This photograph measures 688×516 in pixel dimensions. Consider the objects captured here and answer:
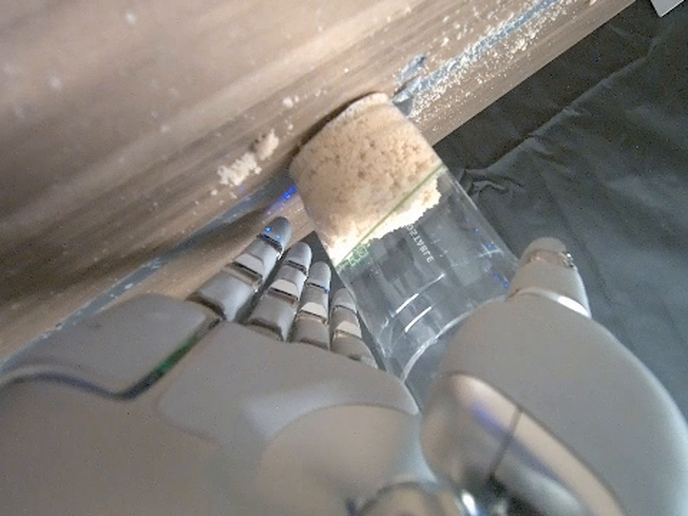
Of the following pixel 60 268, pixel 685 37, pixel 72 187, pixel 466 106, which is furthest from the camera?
pixel 685 37

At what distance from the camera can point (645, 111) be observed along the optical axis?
1.737ft

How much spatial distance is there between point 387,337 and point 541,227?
48.0 cm

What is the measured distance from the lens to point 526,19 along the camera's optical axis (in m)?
0.195

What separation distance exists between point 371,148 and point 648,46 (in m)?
0.734

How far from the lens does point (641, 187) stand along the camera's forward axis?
0.516 m

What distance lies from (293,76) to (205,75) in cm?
2.8

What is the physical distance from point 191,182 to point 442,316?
0.094 metres

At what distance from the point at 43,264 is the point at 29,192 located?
0.036 meters

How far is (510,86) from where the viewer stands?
0.436 meters

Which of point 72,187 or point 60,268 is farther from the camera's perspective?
point 60,268

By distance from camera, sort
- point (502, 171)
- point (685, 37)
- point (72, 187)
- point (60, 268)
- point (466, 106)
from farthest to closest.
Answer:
1. point (685, 37)
2. point (502, 171)
3. point (466, 106)
4. point (60, 268)
5. point (72, 187)

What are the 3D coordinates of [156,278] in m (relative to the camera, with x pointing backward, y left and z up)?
(-0.176, 0.101, -0.011)

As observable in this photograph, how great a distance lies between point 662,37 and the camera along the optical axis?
0.549 metres

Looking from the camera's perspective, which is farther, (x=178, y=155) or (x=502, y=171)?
(x=502, y=171)

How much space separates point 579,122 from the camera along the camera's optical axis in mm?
511

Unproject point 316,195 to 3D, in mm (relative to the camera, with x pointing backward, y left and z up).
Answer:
(-127, 11, 23)

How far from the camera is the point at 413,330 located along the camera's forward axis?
4.43 inches

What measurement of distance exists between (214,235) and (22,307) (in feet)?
0.260

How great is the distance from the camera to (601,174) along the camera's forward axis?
508mm

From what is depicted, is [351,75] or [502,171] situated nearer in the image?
[351,75]

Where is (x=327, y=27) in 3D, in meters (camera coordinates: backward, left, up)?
(-0.083, 0.004, 0.054)

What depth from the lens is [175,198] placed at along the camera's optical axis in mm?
110
